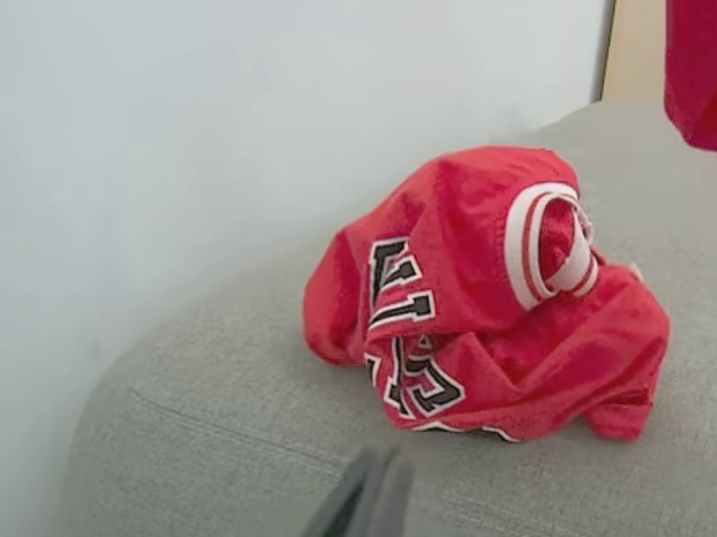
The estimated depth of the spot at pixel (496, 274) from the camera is 15.6 inches.
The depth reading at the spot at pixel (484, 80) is 45.5 inches.
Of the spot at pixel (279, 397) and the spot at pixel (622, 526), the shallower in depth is the spot at pixel (622, 526).
